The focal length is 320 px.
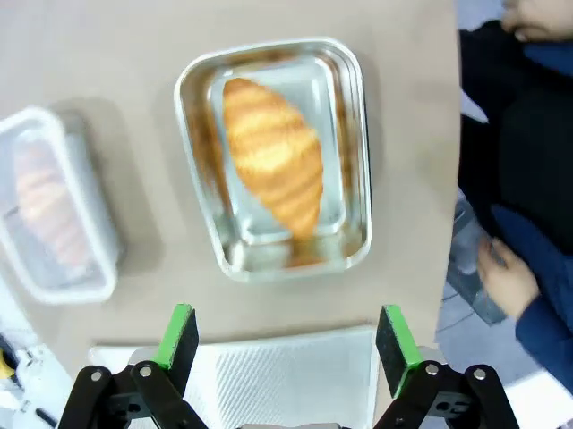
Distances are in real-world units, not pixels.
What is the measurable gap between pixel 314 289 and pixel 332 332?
0.07 m

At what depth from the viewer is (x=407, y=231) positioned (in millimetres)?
322

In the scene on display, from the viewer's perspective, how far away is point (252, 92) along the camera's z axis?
8.95 inches

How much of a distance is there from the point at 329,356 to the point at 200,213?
250 millimetres

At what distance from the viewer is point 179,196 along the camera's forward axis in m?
0.30

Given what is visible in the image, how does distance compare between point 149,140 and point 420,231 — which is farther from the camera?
point 420,231

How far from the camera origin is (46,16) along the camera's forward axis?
0.670 feet

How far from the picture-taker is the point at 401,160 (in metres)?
0.29

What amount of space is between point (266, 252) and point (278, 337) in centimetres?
14.3

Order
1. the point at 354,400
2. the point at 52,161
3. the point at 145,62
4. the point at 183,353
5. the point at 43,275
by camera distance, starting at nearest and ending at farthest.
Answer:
1. the point at 183,353
2. the point at 145,62
3. the point at 52,161
4. the point at 43,275
5. the point at 354,400

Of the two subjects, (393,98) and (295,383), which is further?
(295,383)

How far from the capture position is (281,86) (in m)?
0.25

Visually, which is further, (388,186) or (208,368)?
(208,368)

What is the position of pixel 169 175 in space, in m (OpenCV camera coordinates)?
(-0.109, -0.042, 0.286)

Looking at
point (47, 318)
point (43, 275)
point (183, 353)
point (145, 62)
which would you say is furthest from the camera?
point (47, 318)

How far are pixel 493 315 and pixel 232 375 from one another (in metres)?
1.04

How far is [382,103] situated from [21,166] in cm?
35.5

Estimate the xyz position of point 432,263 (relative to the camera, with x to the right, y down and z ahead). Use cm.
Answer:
(16.4, 4.8, 34.2)

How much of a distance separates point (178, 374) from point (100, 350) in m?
0.39

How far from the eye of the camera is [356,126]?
0.756 ft

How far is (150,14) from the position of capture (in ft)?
0.72

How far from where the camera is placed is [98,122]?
0.851 feet

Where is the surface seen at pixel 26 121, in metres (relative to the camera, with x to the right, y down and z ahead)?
(-0.220, -0.084, 0.202)
